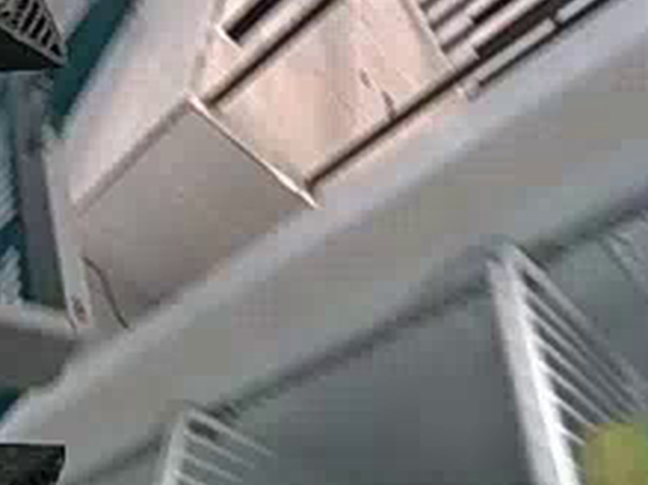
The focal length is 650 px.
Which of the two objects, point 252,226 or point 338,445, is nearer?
point 338,445

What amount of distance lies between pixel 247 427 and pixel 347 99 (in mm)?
1499

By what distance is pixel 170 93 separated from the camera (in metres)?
1.27

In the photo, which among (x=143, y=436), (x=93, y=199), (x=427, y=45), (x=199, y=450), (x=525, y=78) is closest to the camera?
(x=525, y=78)

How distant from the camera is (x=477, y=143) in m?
0.33

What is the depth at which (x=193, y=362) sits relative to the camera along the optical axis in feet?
1.53

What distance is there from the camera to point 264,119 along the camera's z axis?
140.6cm

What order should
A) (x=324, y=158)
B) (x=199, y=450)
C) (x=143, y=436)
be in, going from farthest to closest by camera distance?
1. (x=324, y=158)
2. (x=143, y=436)
3. (x=199, y=450)

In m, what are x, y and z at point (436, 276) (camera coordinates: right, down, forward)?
(0.068, 0.021, 0.395)

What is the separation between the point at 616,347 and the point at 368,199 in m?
0.21

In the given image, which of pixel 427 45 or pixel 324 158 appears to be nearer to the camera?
pixel 324 158

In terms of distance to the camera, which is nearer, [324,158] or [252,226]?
[252,226]

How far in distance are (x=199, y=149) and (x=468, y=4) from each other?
2.90m

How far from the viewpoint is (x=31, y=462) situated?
152 mm

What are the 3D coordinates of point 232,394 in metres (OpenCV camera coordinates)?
(-0.071, 0.118, 0.492)

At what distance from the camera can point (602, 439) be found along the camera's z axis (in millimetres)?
279

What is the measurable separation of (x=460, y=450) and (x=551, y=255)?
24.3 cm

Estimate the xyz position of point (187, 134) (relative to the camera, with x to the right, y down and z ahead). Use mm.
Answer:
(-265, -209, 1242)

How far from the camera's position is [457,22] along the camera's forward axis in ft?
12.23

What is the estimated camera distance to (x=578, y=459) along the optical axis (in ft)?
0.92

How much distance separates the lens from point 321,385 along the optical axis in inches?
18.88

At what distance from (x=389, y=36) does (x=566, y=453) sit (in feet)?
8.55

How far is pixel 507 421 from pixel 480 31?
3.61 meters
